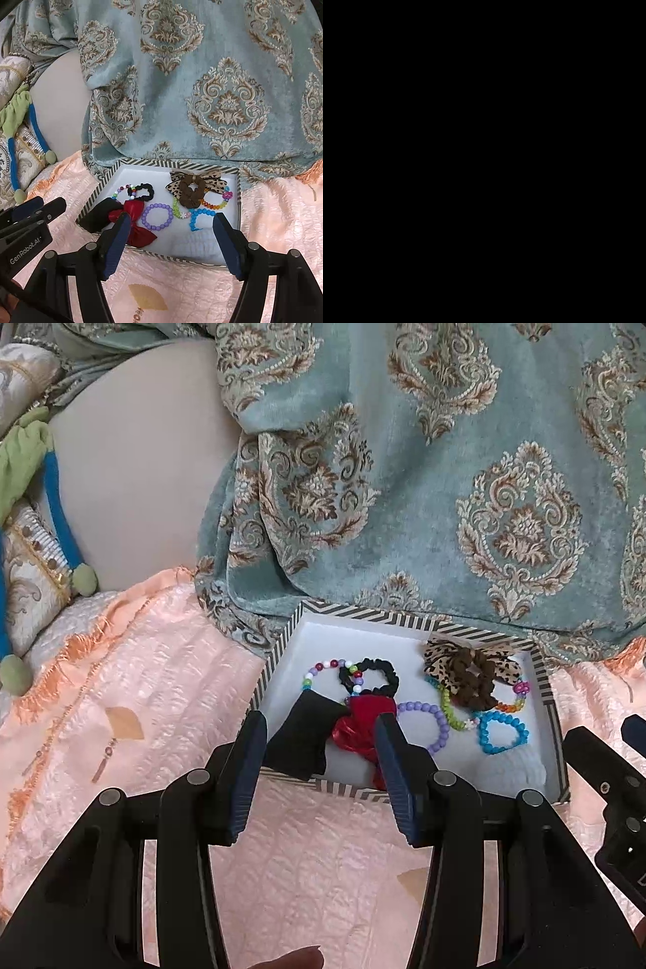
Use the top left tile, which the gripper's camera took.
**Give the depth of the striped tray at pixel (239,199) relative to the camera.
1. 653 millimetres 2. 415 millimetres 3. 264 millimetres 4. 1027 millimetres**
3.

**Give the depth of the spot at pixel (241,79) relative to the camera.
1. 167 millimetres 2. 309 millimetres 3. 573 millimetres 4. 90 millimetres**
2.

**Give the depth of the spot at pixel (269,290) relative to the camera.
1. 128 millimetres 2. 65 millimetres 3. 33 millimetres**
1.

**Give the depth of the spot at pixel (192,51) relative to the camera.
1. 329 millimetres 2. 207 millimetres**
1.

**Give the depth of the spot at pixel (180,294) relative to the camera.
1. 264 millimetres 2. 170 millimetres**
2.

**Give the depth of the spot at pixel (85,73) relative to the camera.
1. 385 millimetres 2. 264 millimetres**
1.

